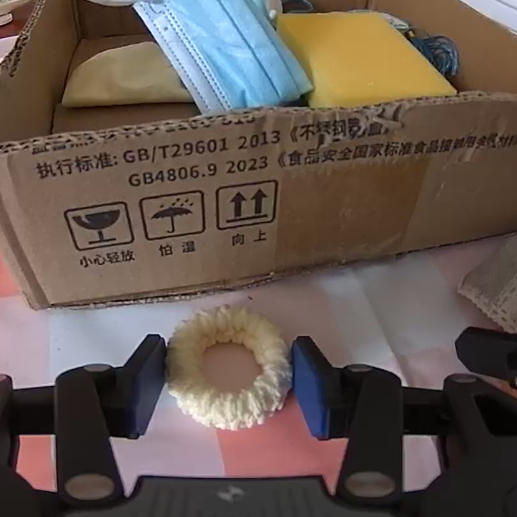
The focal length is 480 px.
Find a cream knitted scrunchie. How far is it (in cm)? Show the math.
Location: (226, 324)
Edges: (229, 306), (229, 429)
Apparent span = 429 - 306 = 123 px
True span ≈ 4.0 cm
Distance = focal length · true span / apparent span = 480 · 4.0 / 123 = 15.6 cm
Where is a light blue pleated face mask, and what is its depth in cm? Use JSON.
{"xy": [215, 36], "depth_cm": 20.4}
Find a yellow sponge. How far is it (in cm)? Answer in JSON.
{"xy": [354, 56], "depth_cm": 22.7}
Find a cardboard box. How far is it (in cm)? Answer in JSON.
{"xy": [151, 200], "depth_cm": 14.3}
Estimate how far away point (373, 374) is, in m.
0.097
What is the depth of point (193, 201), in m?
0.147
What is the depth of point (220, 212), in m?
0.152
